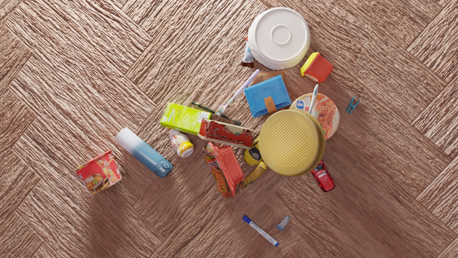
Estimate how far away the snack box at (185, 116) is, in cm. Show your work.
Edge pixels: (166, 107), (210, 119)
Actual span ≈ 15.4 cm
Span in the image = √((210 − 166)² + (119 − 107)²) = 46 px
Focal length ≈ 330 px
Distance = focal length × actual span ÷ span in the image = 330 × 15.4 ÷ 46 = 110.5 cm
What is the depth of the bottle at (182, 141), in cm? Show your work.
Edge pixels: (171, 128), (188, 156)
Actual span ≈ 11.0 cm
Span in the image = √((188 − 171)² + (156 − 128)²) = 33 px
Distance = focal length × actual span ÷ span in the image = 330 × 11.0 ÷ 33 = 110.0 cm
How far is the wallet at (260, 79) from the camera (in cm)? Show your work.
Edge pixels: (268, 71), (268, 113)
Actual span ≈ 13.8 cm
Span in the image = 113 − 71 = 42 px
Distance = focal length × actual span ÷ span in the image = 330 × 13.8 ÷ 42 = 108.4 cm
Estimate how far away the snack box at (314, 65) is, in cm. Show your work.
Edge pixels: (319, 52), (301, 76)
Actual span ≈ 9.2 cm
Span in the image = √((319 − 301)² + (76 − 52)²) = 30 px
Distance = focal length × actual span ÷ span in the image = 330 × 9.2 ÷ 30 = 101.2 cm
